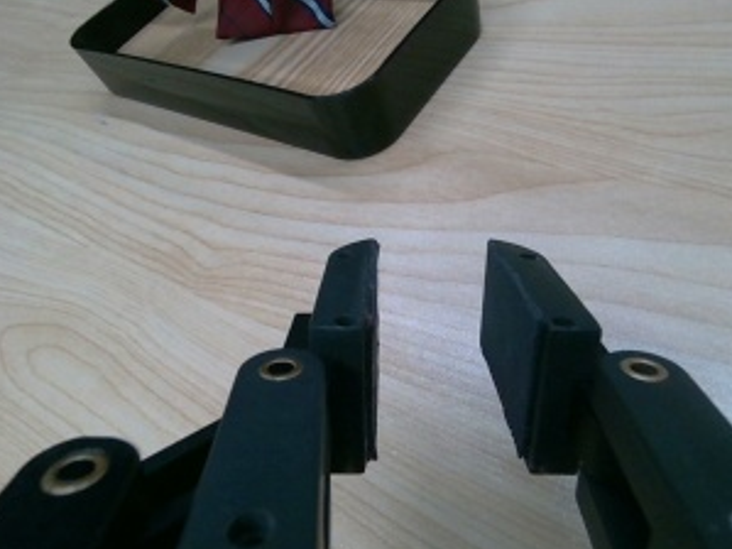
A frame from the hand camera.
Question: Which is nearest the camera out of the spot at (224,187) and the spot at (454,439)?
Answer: That's the spot at (454,439).

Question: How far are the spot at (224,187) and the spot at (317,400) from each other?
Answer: My estimate is 17.0 cm.

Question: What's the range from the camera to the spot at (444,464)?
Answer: Approximately 13.2 cm.

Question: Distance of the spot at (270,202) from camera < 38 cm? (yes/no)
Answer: Yes.

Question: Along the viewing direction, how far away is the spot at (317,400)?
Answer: 6.5 cm.

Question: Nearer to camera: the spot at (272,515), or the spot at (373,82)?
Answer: It's the spot at (272,515).

